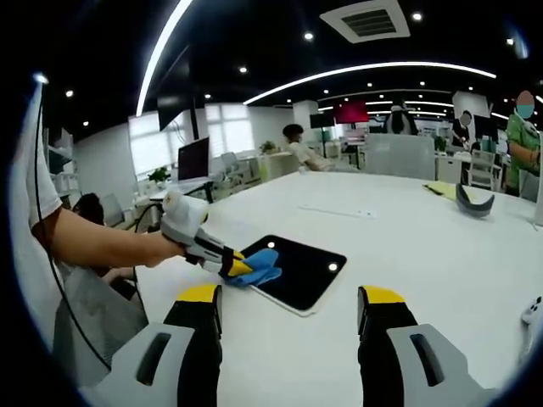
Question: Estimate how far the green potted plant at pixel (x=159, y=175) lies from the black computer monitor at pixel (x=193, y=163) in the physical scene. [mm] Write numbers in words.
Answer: Two thousand one hundred seven millimetres.

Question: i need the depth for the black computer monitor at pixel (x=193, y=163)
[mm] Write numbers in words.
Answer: Nine hundred thirty-four millimetres.

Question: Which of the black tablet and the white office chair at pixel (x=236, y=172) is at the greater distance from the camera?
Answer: The white office chair.

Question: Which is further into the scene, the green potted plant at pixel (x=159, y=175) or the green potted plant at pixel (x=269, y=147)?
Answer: The green potted plant at pixel (x=269, y=147).

